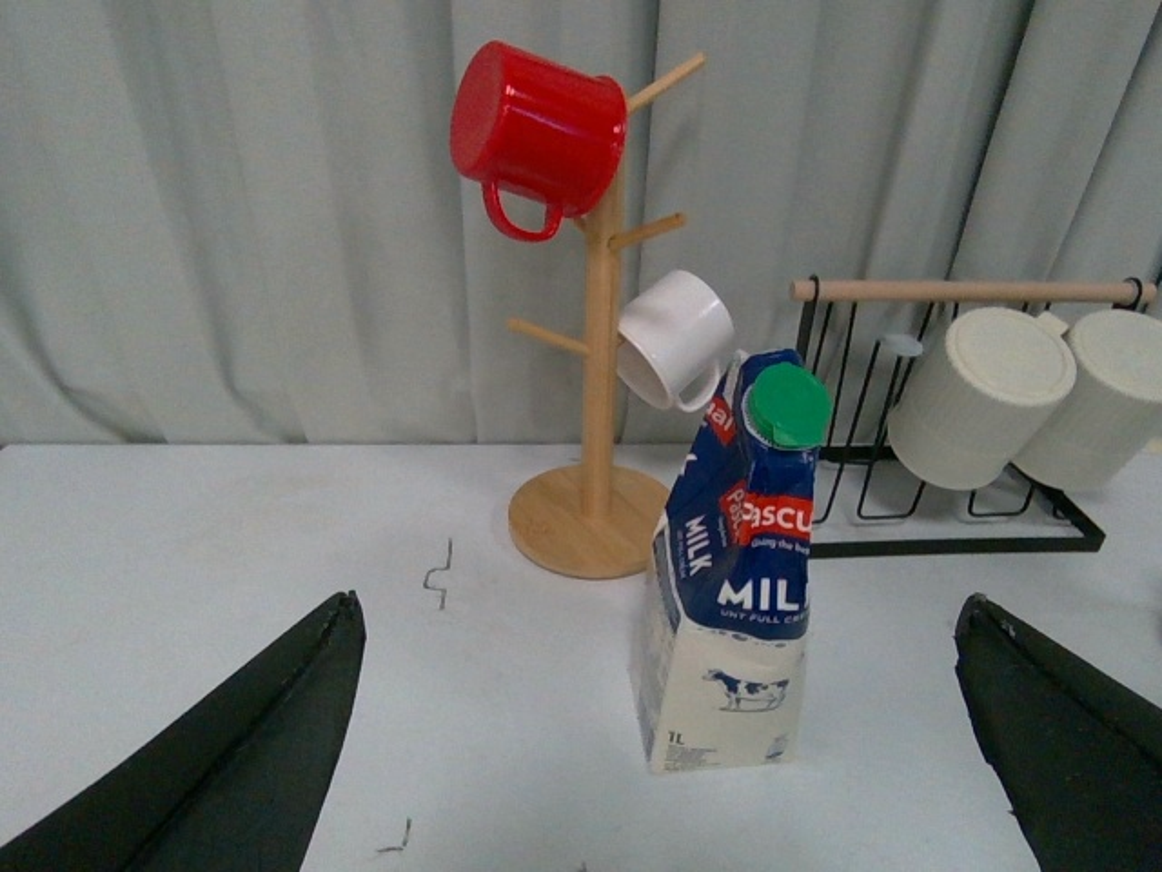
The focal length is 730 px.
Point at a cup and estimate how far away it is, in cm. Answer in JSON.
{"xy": [676, 327], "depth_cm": 46.3}
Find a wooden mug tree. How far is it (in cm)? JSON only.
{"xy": [583, 518], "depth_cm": 52.6}
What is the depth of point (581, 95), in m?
0.359
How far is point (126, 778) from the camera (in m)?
0.066
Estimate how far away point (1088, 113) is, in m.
0.468
